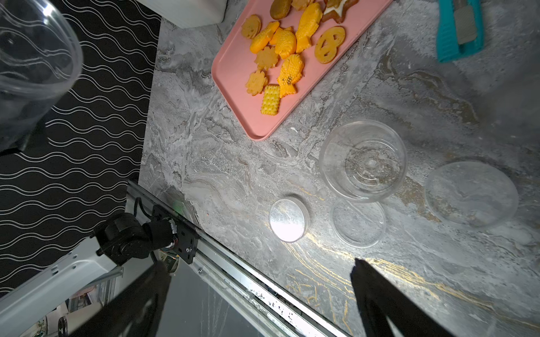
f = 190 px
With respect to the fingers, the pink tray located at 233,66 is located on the left.
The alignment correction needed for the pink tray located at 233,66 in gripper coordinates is 6.2 centimeters left and 8.5 centimeters up.
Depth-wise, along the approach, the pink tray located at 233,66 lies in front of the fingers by 37.1 centimeters.
